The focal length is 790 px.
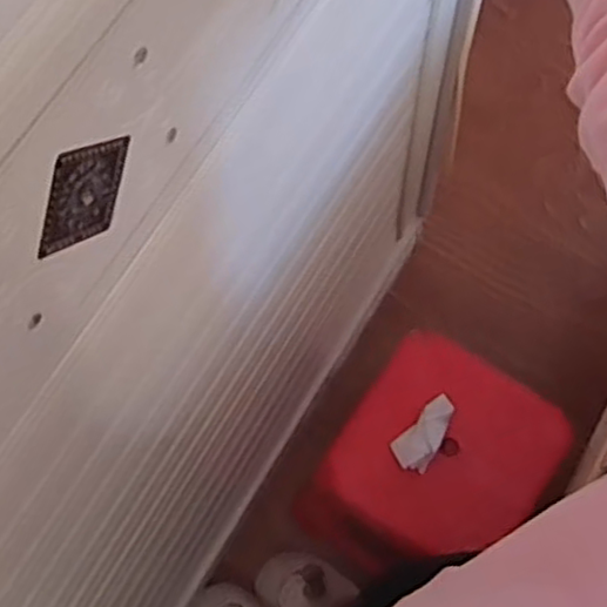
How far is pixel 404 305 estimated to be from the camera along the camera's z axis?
5.136ft

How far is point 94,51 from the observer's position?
1.241 feet

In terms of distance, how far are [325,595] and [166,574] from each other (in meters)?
0.32

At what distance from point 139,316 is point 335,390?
92.6 centimetres

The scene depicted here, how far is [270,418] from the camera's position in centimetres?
116.6

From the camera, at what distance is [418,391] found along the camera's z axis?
1.05 m

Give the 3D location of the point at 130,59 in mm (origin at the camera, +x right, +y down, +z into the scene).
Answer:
(-85, -121, 408)

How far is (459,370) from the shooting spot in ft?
3.49

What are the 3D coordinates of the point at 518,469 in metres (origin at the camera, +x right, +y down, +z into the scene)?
(0.273, 0.210, 0.979)

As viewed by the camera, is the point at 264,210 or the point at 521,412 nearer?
the point at 264,210

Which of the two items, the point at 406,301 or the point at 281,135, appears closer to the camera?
the point at 281,135

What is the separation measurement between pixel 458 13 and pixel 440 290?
75.6 cm

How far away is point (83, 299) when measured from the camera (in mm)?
476

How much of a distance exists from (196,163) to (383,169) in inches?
22.62

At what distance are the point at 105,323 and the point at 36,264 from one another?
0.306 feet

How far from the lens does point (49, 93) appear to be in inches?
14.20

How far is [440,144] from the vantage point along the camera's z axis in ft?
3.95

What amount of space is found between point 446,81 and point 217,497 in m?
0.65

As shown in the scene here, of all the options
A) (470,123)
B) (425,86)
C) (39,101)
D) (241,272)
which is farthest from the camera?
(470,123)

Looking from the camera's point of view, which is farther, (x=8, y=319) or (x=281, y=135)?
(x=281, y=135)

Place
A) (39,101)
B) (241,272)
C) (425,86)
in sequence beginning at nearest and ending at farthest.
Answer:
(39,101)
(241,272)
(425,86)

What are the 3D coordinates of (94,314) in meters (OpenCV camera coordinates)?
(-0.126, 0.007, 0.491)

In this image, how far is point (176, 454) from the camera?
836 mm
